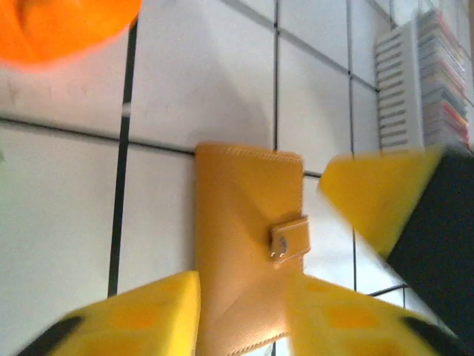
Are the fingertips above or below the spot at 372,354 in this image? above
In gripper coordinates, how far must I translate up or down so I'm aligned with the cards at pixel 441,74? up by 1.6 inches
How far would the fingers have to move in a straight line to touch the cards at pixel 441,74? 11.1 inches
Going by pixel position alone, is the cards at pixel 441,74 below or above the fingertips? above
